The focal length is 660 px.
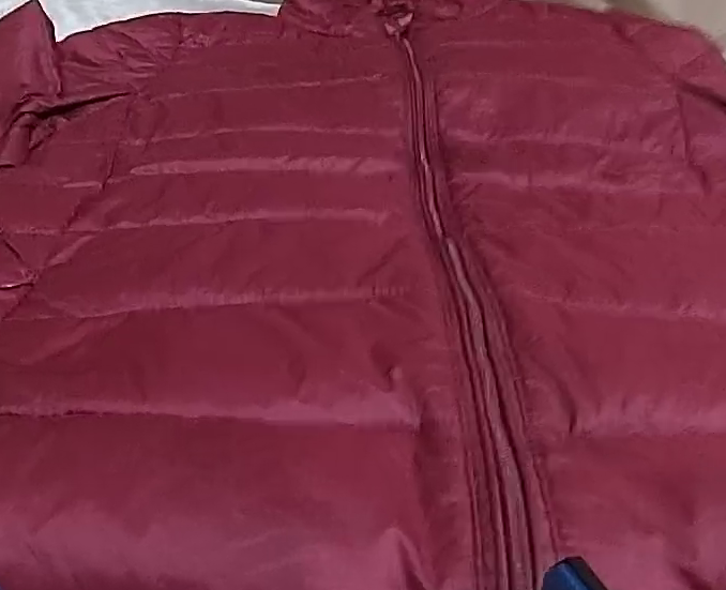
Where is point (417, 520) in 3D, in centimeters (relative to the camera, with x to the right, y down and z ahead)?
(0.9, 3.5, 10.2)

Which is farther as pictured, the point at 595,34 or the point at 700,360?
the point at 595,34

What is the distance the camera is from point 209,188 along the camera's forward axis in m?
0.23

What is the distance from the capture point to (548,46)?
365 millimetres

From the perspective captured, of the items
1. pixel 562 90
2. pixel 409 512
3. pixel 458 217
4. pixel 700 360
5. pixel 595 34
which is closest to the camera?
pixel 409 512

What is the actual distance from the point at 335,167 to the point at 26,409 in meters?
0.16

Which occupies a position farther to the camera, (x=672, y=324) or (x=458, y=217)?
(x=458, y=217)

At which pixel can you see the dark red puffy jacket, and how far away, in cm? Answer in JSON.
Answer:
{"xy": [376, 344], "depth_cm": 13.9}

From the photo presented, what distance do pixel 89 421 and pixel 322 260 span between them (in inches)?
3.12

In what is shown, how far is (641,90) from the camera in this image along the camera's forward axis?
335 millimetres

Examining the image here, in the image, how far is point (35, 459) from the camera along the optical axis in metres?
0.11

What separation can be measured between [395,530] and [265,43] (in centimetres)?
35.6

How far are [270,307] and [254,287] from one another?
13 millimetres

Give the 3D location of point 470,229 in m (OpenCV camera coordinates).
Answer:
(0.035, -0.021, 0.212)

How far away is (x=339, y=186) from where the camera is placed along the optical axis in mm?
235

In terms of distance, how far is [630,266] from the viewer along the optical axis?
0.19 meters

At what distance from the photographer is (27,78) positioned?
0.989 ft

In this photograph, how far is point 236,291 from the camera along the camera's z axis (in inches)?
6.37
